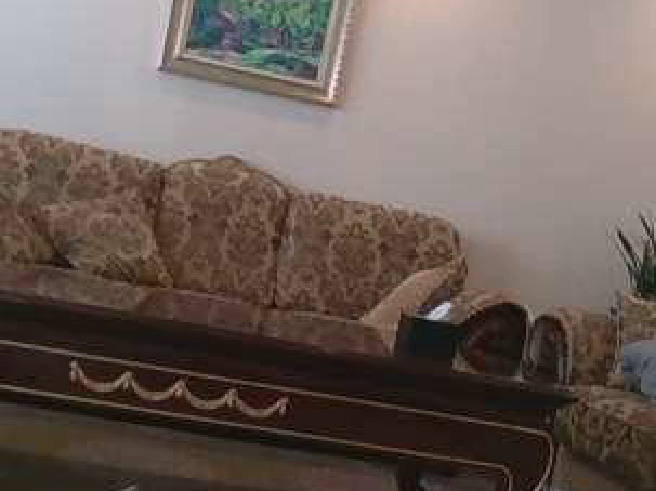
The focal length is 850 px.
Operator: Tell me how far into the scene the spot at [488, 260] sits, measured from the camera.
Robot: 156.3 inches
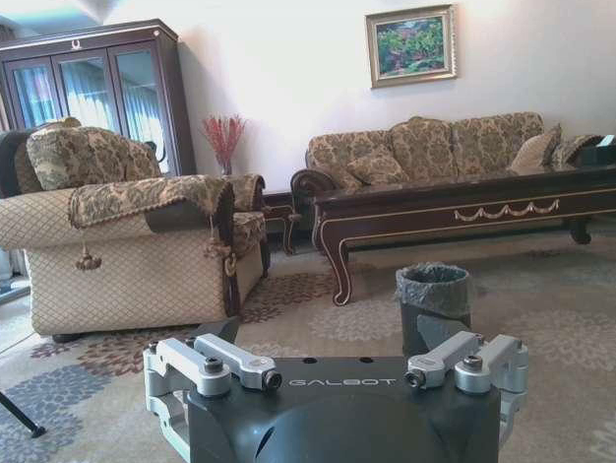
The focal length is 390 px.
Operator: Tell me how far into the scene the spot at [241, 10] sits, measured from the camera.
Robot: 141.9 inches
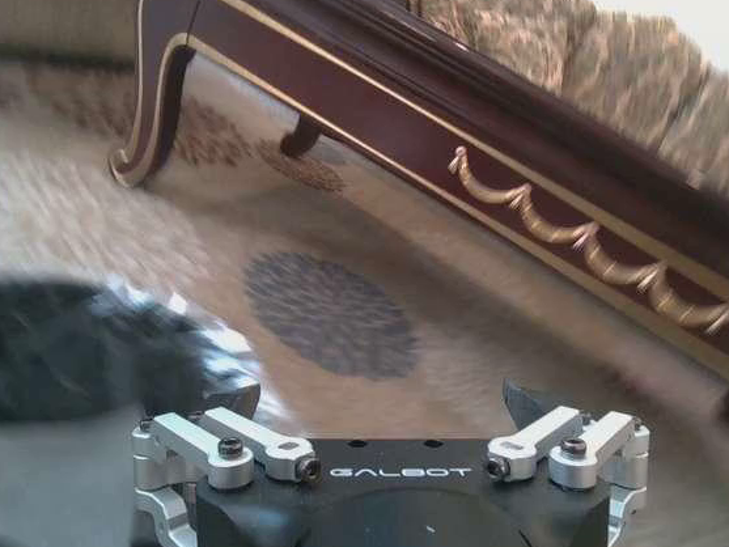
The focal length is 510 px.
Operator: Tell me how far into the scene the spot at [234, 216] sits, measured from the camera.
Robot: 43.6 inches
